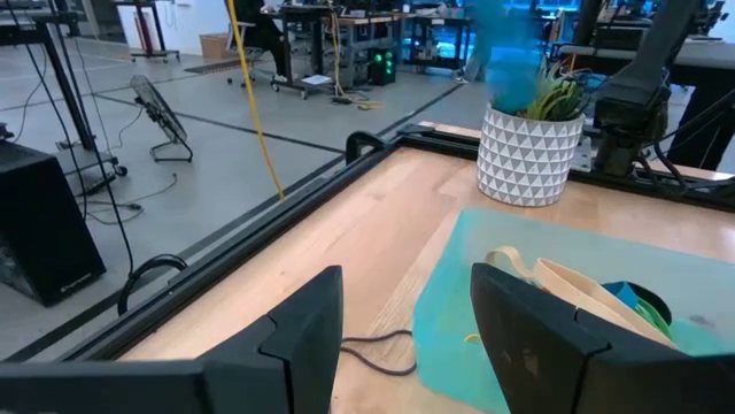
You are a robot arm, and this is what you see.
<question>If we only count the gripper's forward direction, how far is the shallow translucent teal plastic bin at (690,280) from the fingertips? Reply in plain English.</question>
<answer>The gripper's remaining advance to be level with the shallow translucent teal plastic bin at (690,280) is 0.19 meters.</answer>
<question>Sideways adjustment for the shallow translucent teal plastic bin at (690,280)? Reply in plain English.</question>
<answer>Measured sideways from the fingers, the position of the shallow translucent teal plastic bin at (690,280) is 0.27 meters right.</answer>
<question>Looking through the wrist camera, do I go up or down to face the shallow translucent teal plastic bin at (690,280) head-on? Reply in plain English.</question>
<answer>Judging by the wrist camera, the tool tip reaches alignment with the shallow translucent teal plastic bin at (690,280) by moving down.</answer>
